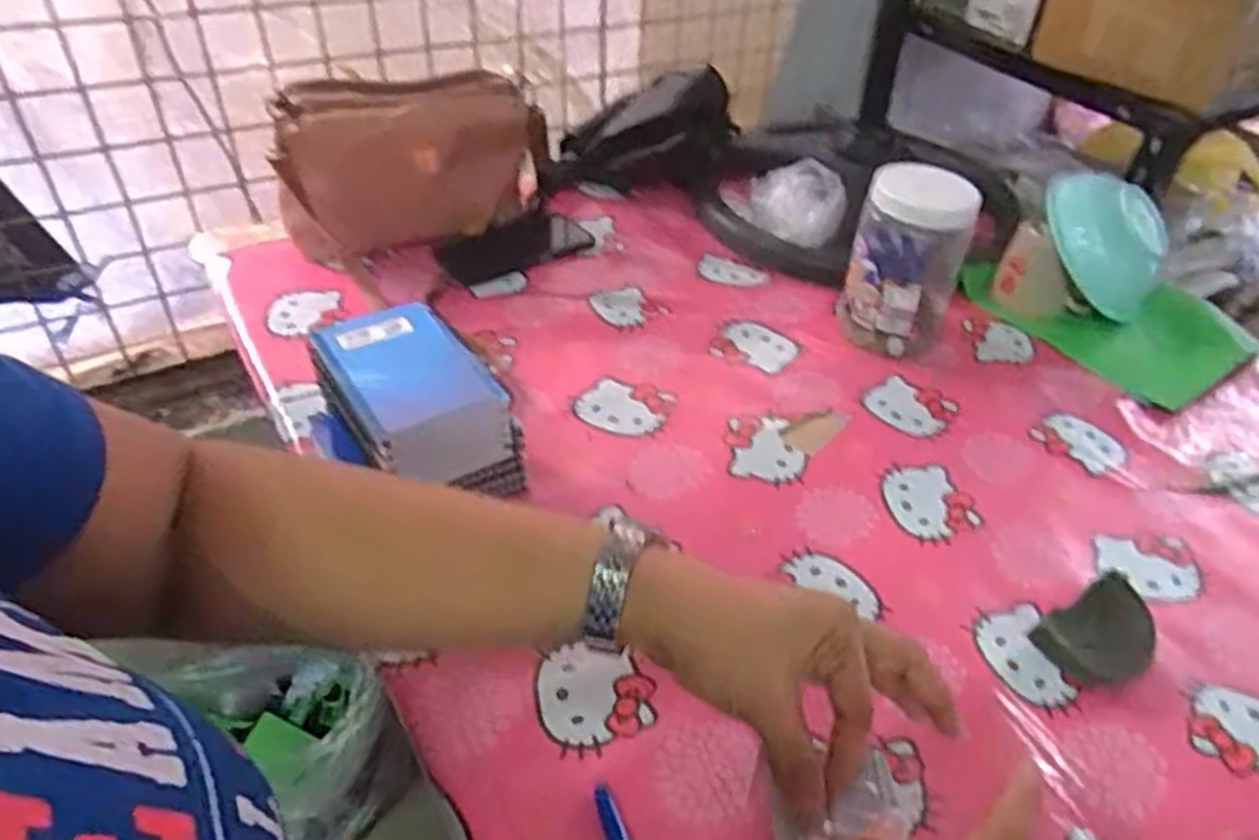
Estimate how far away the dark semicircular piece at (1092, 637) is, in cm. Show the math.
Opposite edges: (1058, 671), (1148, 607)
Physical span ≈ 7.6 cm
Apparent span = √((1148 - 1058)² + (671 - 607)²) = 110 px
Focal length ≈ 860 px
Distance from the camera = focal length · physical span / apparent span = 860 · 7.6 / 110 = 59.4 cm
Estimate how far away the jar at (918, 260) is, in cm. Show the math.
Opposite edges: (935, 165), (884, 354)
Physical span ≈ 18.6 cm
Apparent span = √((935 - 884)² + (354 - 165)²) = 196 px
Distance from the camera = focal length · physical span / apparent span = 860 · 18.6 / 196 = 81.6 cm
